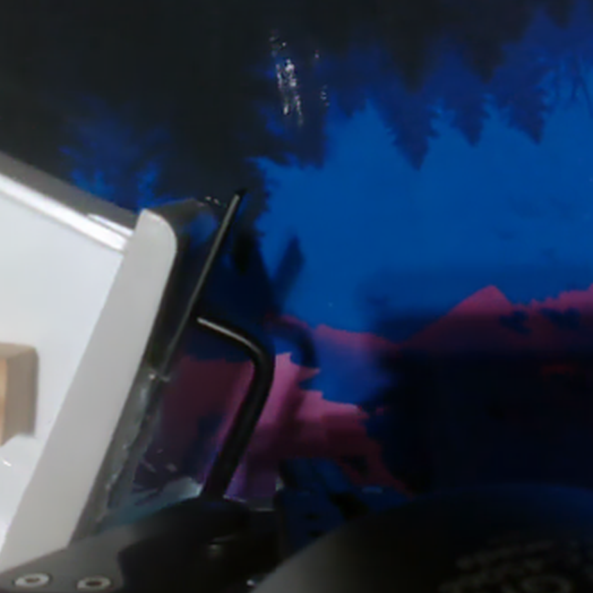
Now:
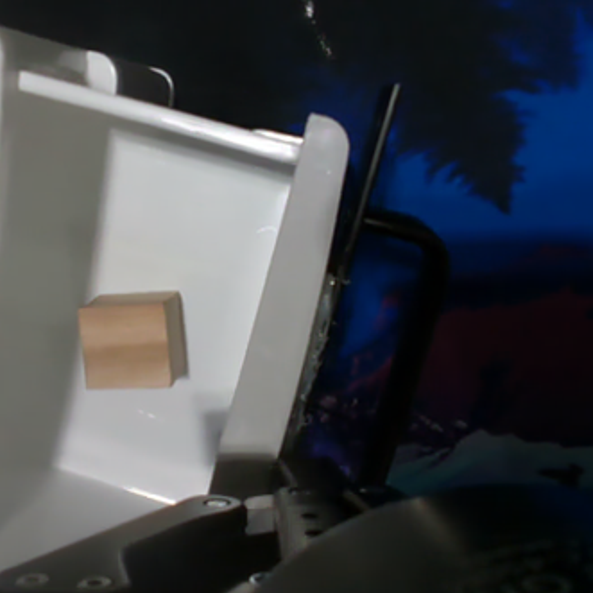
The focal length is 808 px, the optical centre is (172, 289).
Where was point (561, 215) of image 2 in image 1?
[290, 286]
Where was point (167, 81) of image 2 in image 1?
out of view
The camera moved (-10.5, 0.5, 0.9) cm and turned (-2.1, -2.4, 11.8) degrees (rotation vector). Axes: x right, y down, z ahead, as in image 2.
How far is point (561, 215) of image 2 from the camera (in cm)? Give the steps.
Same point in image 1: (290, 286)
Lens distortion: small
Without the rotation = (290, 286) rotated by (2.1, 2.4, -11.8) degrees = (319, 229)
Disparity in x = 319 - 561 = -242 px
Pixels from centre = 319 - 172 = 147 px
Depth = (focal length * move right - pixels from centre * move ahead) / disparity = (808 * (-10.5) - 147 * 0.9) / (-242) = (-8484 - 132.3) / (-242) = -8616.3 / (-242) = 35.6 cm
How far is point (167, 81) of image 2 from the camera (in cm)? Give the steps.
Same point in image 1: out of view, so can't triangulate
Depth ~ 38.4 cm
